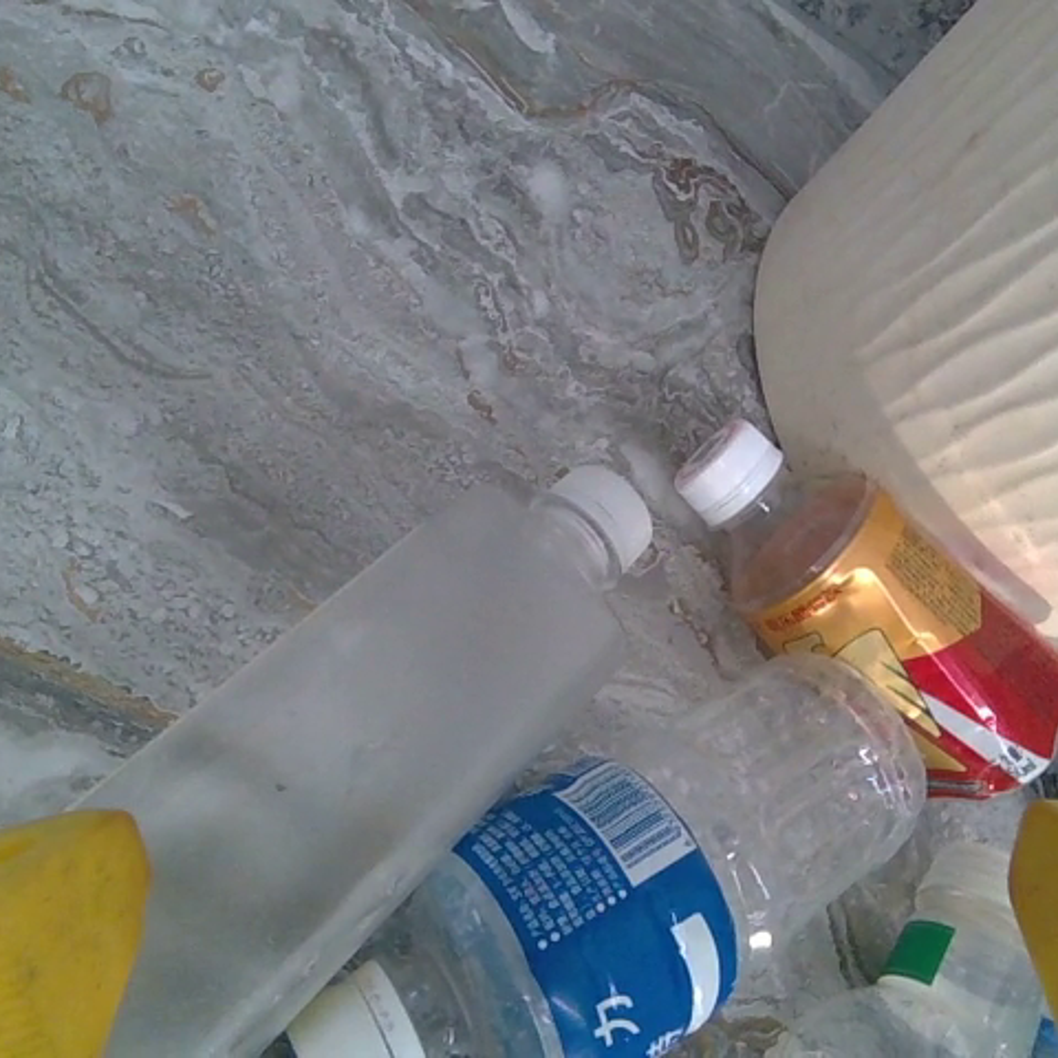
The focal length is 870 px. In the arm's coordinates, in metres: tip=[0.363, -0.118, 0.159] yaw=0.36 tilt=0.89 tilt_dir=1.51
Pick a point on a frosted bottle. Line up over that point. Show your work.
Frosted bottle: pixel (378, 752)
Spot straight below the gripper: (375, 848)
Gap right in the image ≈ -0.001 m
Gap up in the image ≈ 0.017 m
Image right, in the arm's axes = (cos(yaw), sin(yaw)) = (cos(0.36), sin(0.36)) = (0.936, 0.352)
Image up, in the arm's axes = (-sin(yaw), cos(yaw)) = (-0.352, 0.936)
Move = gap right × image right + gap up × image up = -0.001 × (0.936, 0.352) + 0.017 × (-0.352, 0.936) = (-0.007, 0.016) m
Target = tip + move = (0.363, -0.118) + (-0.007, 0.016) = (0.356, -0.102) m
Length of the move = √((-0.007)² + 0.016²) = 0.017 m
Lined up before moving (within 0.02 m)? 0.017 < 0.02, so yes
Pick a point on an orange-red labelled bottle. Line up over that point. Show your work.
Orange-red labelled bottle: pixel (882, 620)
Spot straight below the gripper: (375, 848)
Gap right in the image ≈ 0.139 m
Gap up in the image ≈ 0.059 m
Image right, in the arm's axes = (cos(yaw), sin(yaw)) = (cos(0.36), sin(0.36)) = (0.936, 0.352)
Image up, in the arm's axes = (-sin(yaw), cos(yaw)) = (-0.352, 0.936)
Move = gap right × image right + gap up × image up = 0.139 × (0.936, 0.352) + 0.059 × (-0.352, 0.936) = (0.109, 0.104) m
Target = tip + move = (0.363, -0.118) + (0.109, 0.104) = (0.472, -0.014) m
Length of the move = √(0.109² + 0.104²) = 0.151 m
Lined up before moving (within 0.02 m)? 0.151 ≥ 0.02, so no
